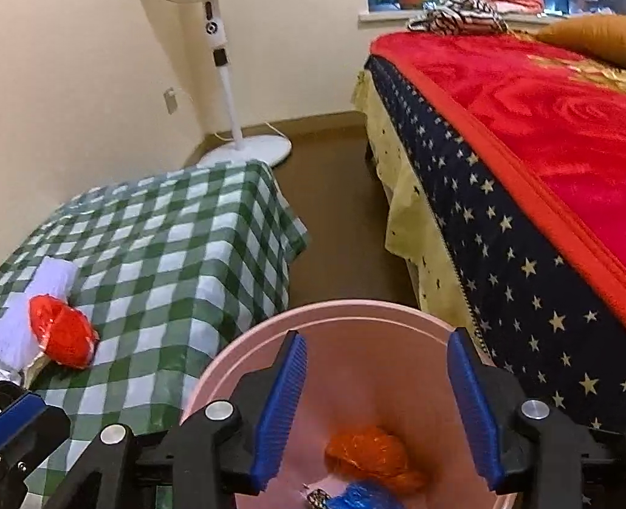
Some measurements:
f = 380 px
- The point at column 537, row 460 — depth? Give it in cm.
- Depth: 5 cm.
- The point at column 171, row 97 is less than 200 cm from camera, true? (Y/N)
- Y
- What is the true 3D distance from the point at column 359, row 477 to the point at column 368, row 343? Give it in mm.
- They're about 211 mm apart.
